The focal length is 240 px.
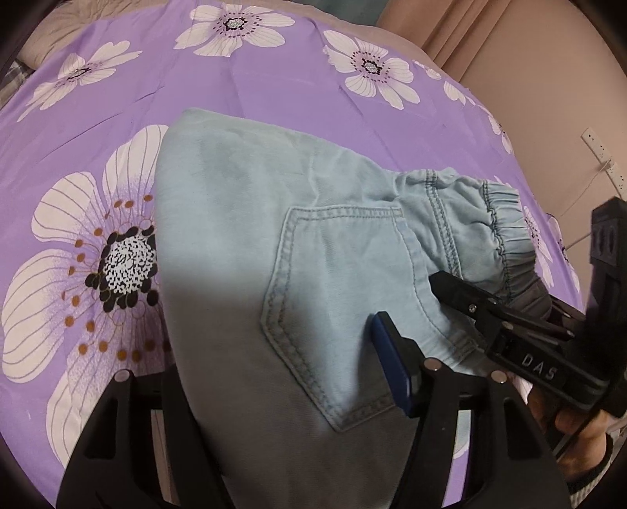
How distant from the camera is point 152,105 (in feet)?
0.54

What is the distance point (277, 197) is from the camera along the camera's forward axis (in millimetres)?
109

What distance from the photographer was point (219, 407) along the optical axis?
0.213ft

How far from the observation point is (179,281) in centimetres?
8.1

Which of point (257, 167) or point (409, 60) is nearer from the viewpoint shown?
point (257, 167)

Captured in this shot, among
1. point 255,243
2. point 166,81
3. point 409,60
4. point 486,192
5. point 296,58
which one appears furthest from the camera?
point 409,60

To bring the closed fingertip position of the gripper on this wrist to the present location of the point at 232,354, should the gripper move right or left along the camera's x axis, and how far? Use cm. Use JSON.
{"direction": "left", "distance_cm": 2.9}

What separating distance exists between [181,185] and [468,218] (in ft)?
0.57

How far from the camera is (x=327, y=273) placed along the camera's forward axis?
10.7cm

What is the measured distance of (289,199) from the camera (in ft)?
0.36

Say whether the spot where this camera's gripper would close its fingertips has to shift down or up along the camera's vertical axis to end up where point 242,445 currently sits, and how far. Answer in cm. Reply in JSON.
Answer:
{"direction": "down", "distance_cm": 3.0}

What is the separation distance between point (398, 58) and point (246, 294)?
615mm

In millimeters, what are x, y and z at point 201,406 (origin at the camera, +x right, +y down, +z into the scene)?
(-38, 50, 62)

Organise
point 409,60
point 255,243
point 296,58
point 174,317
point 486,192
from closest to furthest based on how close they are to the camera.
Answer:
point 174,317 → point 255,243 → point 486,192 → point 296,58 → point 409,60

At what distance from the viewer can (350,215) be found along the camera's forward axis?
125 millimetres

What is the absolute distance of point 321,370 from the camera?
8.6cm

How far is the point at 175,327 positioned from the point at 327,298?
0.209 feet

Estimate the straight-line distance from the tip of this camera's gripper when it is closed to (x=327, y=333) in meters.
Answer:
0.04

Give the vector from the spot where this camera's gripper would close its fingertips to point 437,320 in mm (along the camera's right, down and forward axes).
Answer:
(76, 5, 2)

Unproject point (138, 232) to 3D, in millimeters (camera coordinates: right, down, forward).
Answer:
(-100, -13, 109)

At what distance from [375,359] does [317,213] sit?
2.92 inches

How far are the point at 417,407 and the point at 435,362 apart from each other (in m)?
0.02

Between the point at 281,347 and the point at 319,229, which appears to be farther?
the point at 319,229

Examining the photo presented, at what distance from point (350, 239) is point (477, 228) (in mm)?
97

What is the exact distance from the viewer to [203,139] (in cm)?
10.6

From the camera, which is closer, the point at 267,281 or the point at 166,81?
the point at 267,281

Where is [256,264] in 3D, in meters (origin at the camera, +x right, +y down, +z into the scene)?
(-0.023, 0.003, 0.095)
